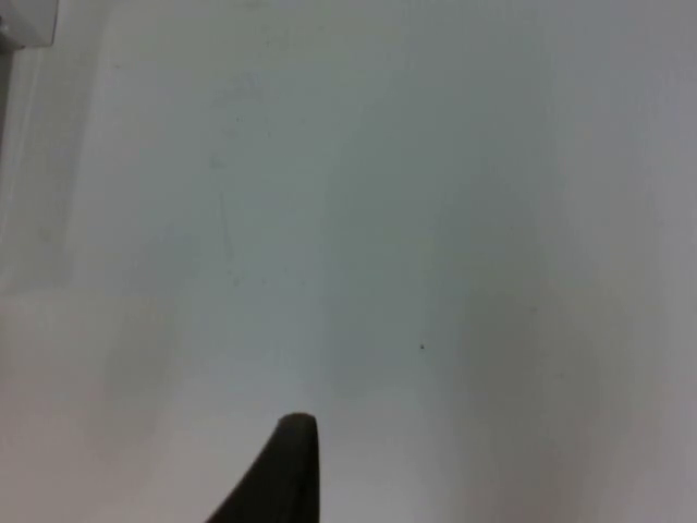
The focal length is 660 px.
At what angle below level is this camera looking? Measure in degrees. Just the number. 71
